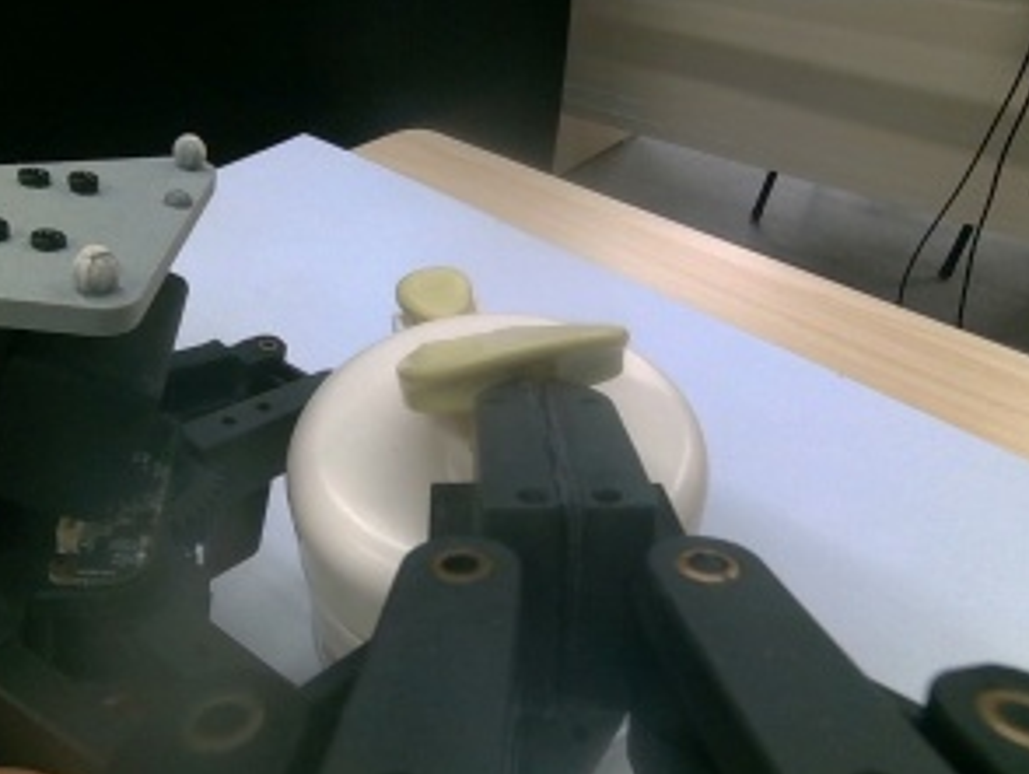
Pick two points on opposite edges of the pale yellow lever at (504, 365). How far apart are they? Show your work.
Actual span ~ 3.5 cm
Opposite edges: (400, 386), (624, 343)
Span in the image = sqrt((624 - 400)**2 + (386 - 343)**2) = 228 px
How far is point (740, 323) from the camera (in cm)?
39.1
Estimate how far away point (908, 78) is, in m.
1.188
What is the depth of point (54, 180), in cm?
11.7
